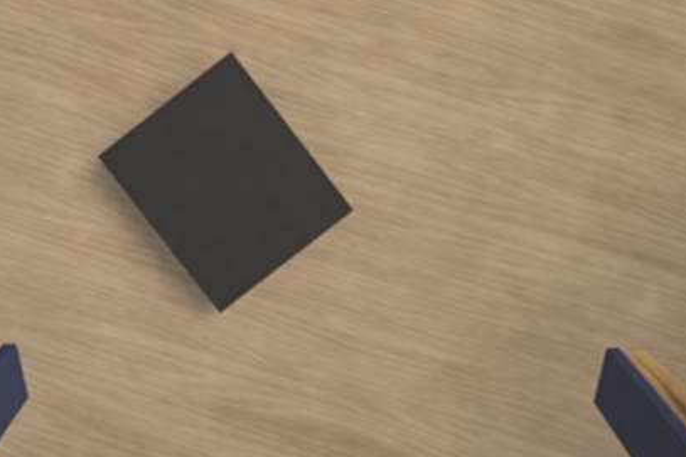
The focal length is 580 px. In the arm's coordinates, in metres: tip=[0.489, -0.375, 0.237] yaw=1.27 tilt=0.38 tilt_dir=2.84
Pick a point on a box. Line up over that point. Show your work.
Box: pixel (225, 182)
Where the gripper would land: (311, 265)
Gap right in the image ≈ -0.045 m
Gap up in the image ≈ 0.045 m
Image right, in the arm's axes = (cos(yaw), sin(yaw)) = (cos(1.27), sin(1.27)) = (0.296, 0.955)
Image up, in the arm's axes = (-sin(yaw), cos(yaw)) = (-0.955, 0.296)
Move = gap right · image right + gap up · image up = -0.045 · (0.296, 0.955) + 0.045 · (-0.955, 0.296) = (-0.056, -0.030) m
Goal = tip + move = (0.489, -0.375) + (-0.056, -0.030) = (0.433, -0.405) m
Distance to move = √((-0.056)² + (-0.030)²) = 0.064 m
Lined up already (within 0.02 m)? 0.064 ≥ 0.02, so no
